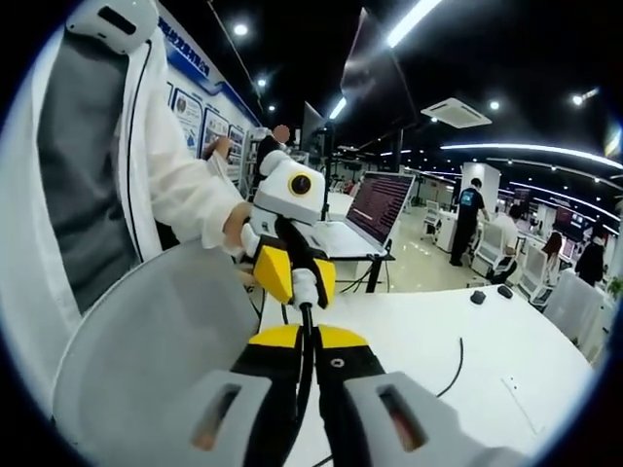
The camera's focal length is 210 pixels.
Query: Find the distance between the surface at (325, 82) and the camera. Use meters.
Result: Roughly 2.632 m
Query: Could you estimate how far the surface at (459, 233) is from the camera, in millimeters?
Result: Roughly 2924 mm
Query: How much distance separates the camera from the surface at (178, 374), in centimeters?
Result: Roughly 18.8 cm
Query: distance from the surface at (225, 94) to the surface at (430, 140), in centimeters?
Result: Roughly 488.2 cm
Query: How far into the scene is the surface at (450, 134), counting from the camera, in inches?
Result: Roughly 140.8 in
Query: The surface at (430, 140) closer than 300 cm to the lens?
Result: No
